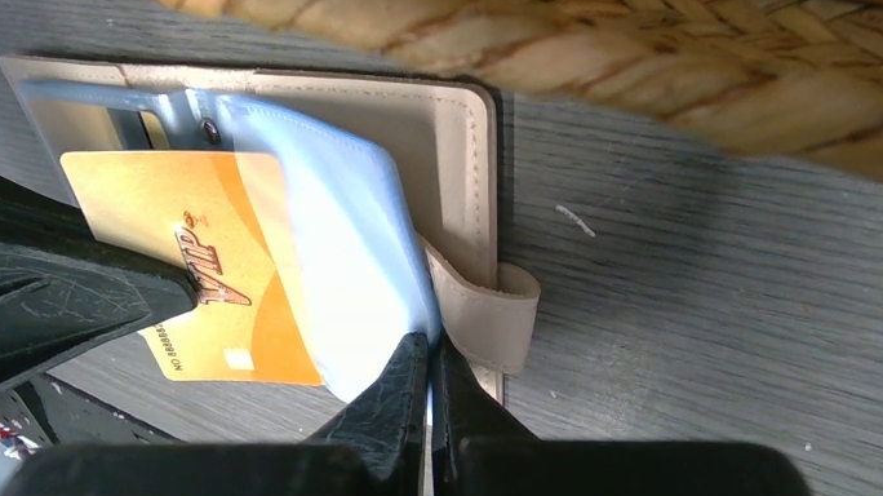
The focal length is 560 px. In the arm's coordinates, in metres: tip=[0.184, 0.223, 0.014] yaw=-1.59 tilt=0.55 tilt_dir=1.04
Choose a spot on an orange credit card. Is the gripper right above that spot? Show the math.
Orange credit card: at (163, 199)
Where the gripper would land: (440, 339)
Offset right in the picture ≈ -0.068 m
Offset up in the picture ≈ 0.036 m
Picture right, in the arm's axes = (cos(yaw), sin(yaw)) = (cos(-1.59), sin(-1.59)) = (-0.019, -1.000)
Picture up, in the arm's axes = (-sin(yaw), cos(yaw)) = (1.000, -0.019)
Move = offset right * picture right + offset up * picture up = -0.068 * (-0.019, -1.000) + 0.036 * (1.000, -0.019) = (0.037, 0.067) m
Target = tip + move = (0.184, 0.223) + (0.037, 0.067) = (0.221, 0.290) m
Length of the move = sqrt(0.037^2 + 0.067^2) = 0.077 m
Lined up (within 0.02 m)? 0.077 >= 0.02, so no
